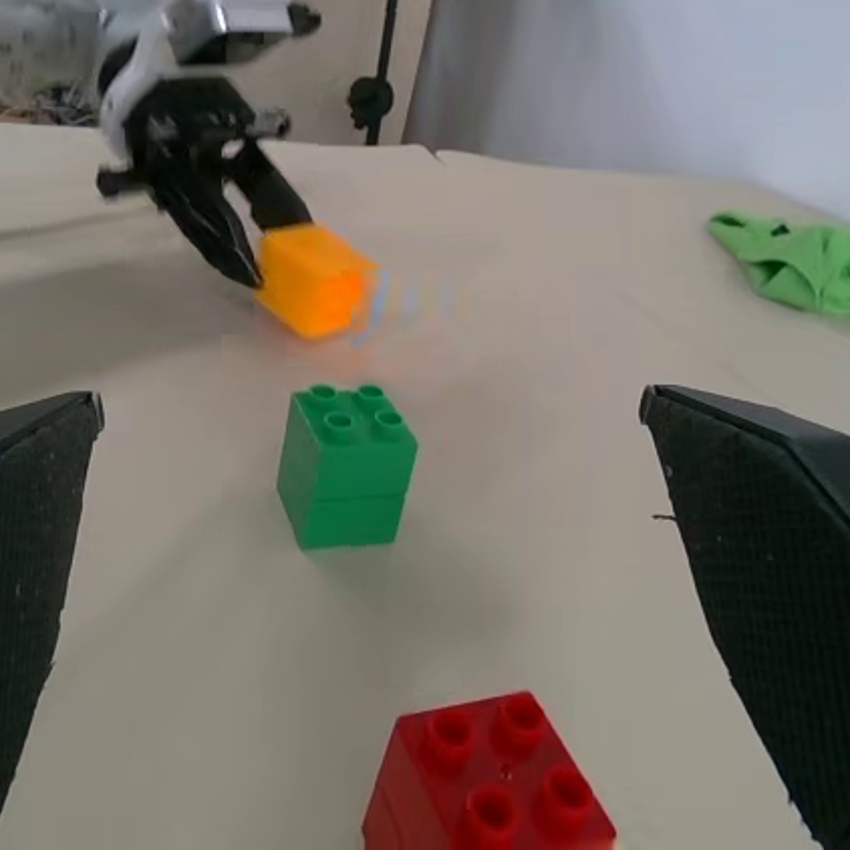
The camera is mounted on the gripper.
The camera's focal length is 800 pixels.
In the picture, would the red cube @ 478,774 be moved right or left to get to the orange-yellow cube @ 317,285?

left

To get to the orange-yellow cube @ 317,285, does the red cube @ 478,774 need to travel up or down in the frame?

up

would the red cube @ 478,774 travel farther from the camera or closer to it on its way to the orange-yellow cube @ 317,285?

farther

Does the orange-yellow cube @ 317,285 measure less than 8.2 cm in width? Reply YES or NO.

YES

